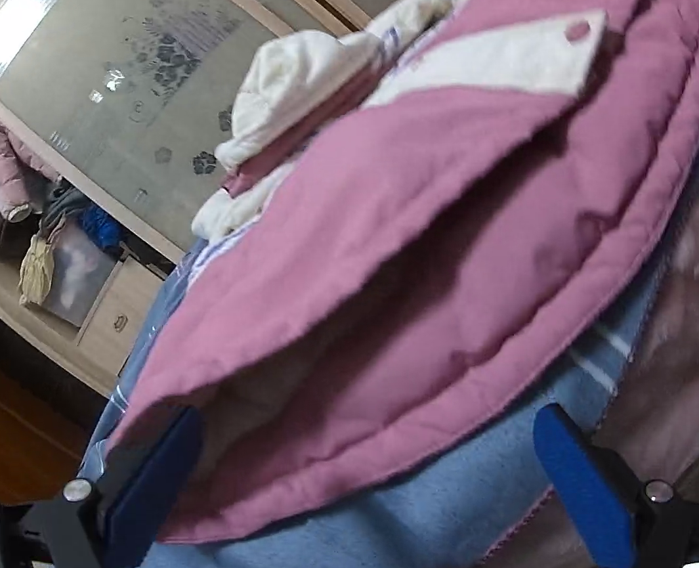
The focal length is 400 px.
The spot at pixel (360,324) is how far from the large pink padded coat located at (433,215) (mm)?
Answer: The straight-line distance between the large pink padded coat located at (433,215) and the spot at pixel (360,324) is 48 millimetres.
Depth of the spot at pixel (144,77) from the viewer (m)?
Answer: The depth of the spot at pixel (144,77) is 1.051 metres.
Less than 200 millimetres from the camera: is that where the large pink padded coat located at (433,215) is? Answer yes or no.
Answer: yes
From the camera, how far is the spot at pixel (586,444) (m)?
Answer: From where the picture was taken, the spot at pixel (586,444) is about 0.084 metres away.
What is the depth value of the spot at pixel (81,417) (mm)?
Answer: The camera sees the spot at pixel (81,417) at a depth of 2055 millimetres.
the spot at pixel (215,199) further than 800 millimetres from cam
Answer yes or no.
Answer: no
